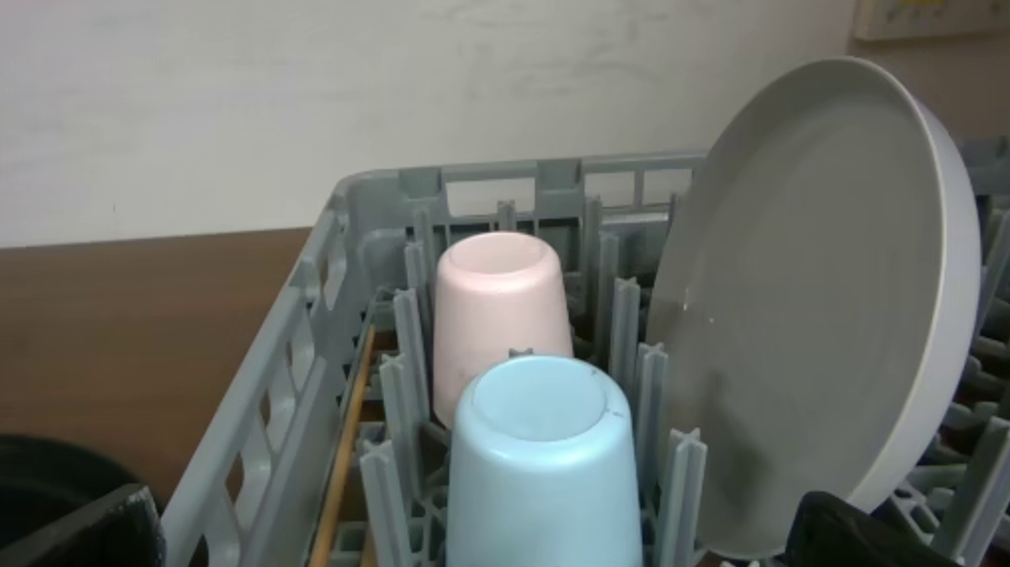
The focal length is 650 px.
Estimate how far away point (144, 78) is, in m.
0.567
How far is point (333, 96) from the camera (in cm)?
57.5
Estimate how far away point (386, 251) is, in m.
0.468
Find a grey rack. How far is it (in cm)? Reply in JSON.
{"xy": [999, 498], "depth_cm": 23.5}
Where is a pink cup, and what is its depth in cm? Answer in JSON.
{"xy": [500, 277], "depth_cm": 28.5}
